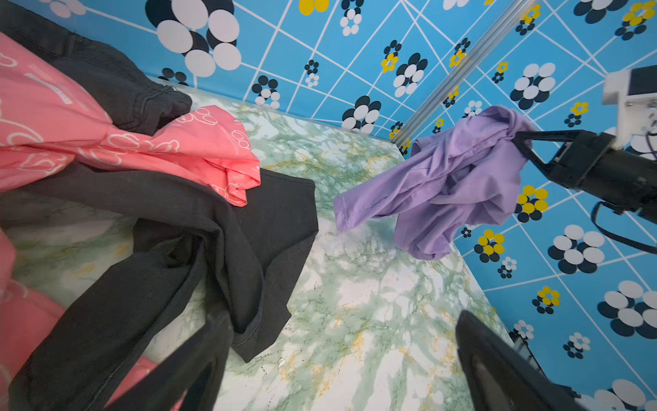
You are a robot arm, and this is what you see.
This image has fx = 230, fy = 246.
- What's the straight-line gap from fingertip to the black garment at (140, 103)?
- about 0.339 meters
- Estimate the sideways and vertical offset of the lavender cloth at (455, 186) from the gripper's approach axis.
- right 0.179 meters and down 0.064 meters
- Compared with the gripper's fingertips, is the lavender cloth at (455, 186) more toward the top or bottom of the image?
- top
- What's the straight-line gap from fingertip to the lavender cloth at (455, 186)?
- about 0.320 meters
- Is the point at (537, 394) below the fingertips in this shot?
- yes
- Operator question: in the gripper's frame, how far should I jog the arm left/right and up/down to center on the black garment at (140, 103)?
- left 0.240 meters and up 0.052 meters
